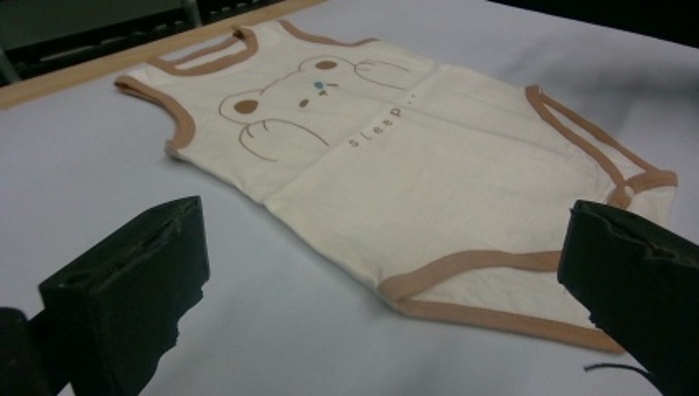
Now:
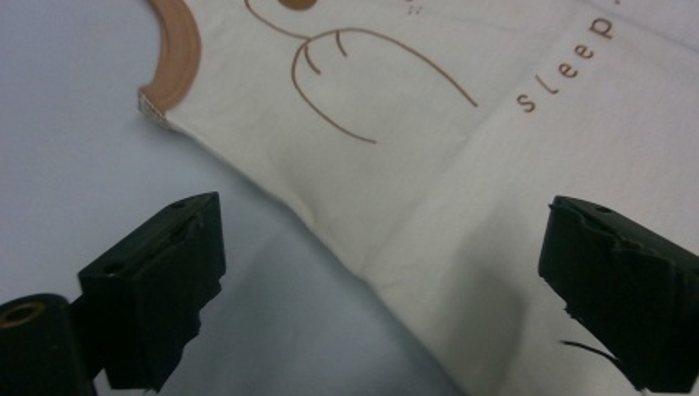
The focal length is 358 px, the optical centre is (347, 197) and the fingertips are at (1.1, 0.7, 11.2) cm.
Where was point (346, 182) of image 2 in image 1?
[260, 174]
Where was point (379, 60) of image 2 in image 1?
[283, 130]
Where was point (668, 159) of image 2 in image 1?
[420, 160]
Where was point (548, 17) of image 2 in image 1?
[371, 110]
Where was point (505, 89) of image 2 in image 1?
[343, 138]
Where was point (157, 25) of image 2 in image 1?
[174, 122]
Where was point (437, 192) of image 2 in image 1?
[302, 176]
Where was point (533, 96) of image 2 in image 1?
[357, 140]
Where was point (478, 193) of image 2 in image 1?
[322, 176]
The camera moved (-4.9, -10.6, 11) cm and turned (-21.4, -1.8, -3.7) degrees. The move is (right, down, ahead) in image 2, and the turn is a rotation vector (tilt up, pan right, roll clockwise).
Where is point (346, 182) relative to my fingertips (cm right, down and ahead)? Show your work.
In image 1: (260, 174)
Lens distortion: small
Corrected for the turn = (260, 174) rotated by (21.4, 1.8, 3.7) degrees = (270, 24)
Disparity in y = 24 - 182 = -158 px
Pixels from centre = 24 - 197 = -173 px
Depth = (focal length × move down - pixels from centre × move ahead) / disparity = (358 × (-10.6) - (-173) × 11) / (-158) = (-3794.8 - (-1903)) / (-158) = -1891.8 / (-158) = 12.0 cm
Right of the camera = (x - centre x) × depth / focal length = (346 - 347) × 12.0 / 358 = 0.0 cm
Down from the camera = (y - centre y) × depth / focal length = (182 - 197) × 12.0 / 358 = -0.5 cm
From the fingertips = (right, down, depth) - fingertips = (0.0, -0.5, 12.0) - (1.1, 0.7, 11.2) = (-1.1, -1.2, 0.8) cm
Between the fingers? maybe
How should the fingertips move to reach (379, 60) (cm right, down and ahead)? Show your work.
In image 1: (283, 130)
Lens distortion: small
Corrected for the turn = (283, 130) rotated by (21.4, 1.8, 3.7) degrees = (295, -30)
Disparity in y = -30 - 60 = -90 px
Pixels from centre = -30 - 197 = -227 px
Depth = (focal length × move down - pixels from centre × move ahead) / disparity = (358 × (-10.6) - (-227) × 11) / (-90) = (-3794.8 - (-2497)) / (-90) = -1297.8 / (-90) = 14.4 cm
Right of the camera = (x - centre x) × depth / focal length = (379 - 347) × 14.4 / 358 = 1.3 cm
Down from the camera = (y - centre y) × depth / focal length = (60 - 197) × 14.4 / 358 = -5.5 cm
From the fingertips = (right, down, depth) - fingertips = (1.3, -5.5, 14.4) - (1.1, 0.7, 11.2) = (0.2, -6.2, 3.2) cm
Between the fingers? no
